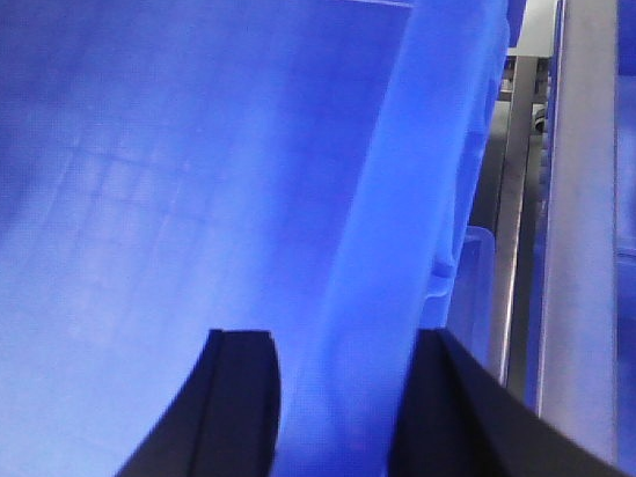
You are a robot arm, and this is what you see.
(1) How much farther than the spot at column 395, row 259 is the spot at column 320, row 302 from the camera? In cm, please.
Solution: Roughly 14.6 cm.
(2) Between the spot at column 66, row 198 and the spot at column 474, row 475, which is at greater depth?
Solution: Looks like the spot at column 66, row 198.
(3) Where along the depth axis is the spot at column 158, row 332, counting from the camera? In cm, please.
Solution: The camera is 26.6 cm from the spot at column 158, row 332.
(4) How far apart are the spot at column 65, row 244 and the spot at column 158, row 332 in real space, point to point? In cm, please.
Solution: 7.0 cm or so.
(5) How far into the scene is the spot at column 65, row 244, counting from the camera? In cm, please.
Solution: 28.9 cm.
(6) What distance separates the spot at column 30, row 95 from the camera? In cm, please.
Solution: Approximately 32.1 cm.
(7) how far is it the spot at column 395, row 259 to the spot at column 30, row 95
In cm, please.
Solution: It's about 28.4 cm.
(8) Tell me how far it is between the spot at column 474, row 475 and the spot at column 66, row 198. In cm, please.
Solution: Best guess: 27.0 cm.
